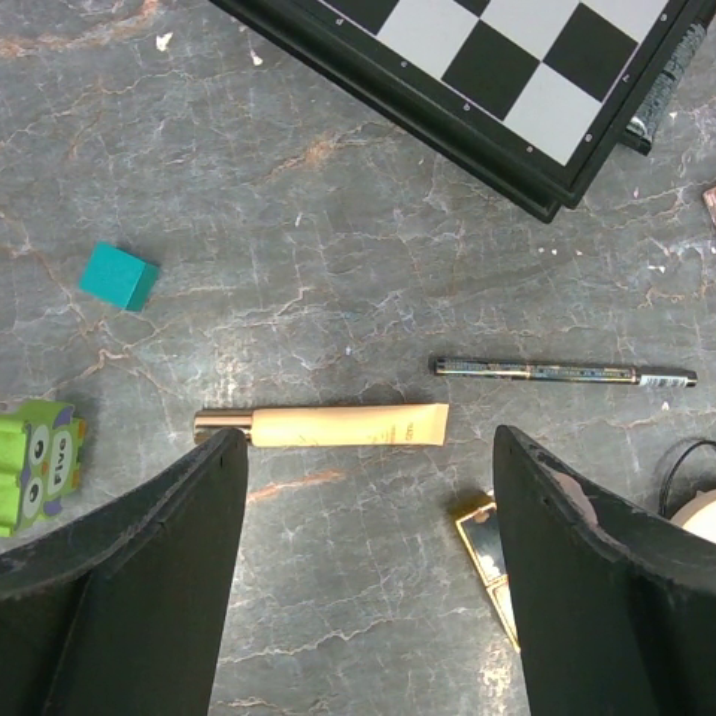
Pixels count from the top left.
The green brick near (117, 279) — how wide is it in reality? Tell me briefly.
Best guess: 3.0 centimeters.
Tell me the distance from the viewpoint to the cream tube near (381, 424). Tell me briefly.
It's about 32.0 centimeters away.
